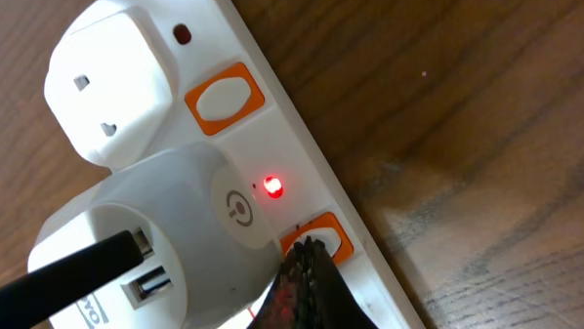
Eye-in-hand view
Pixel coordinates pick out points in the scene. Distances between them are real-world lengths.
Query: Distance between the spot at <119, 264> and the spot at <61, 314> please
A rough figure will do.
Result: approx. 4 centimetres
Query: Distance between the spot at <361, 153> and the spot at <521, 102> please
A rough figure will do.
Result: approx. 5 centimetres
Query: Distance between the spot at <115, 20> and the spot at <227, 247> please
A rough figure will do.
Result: approx. 8 centimetres
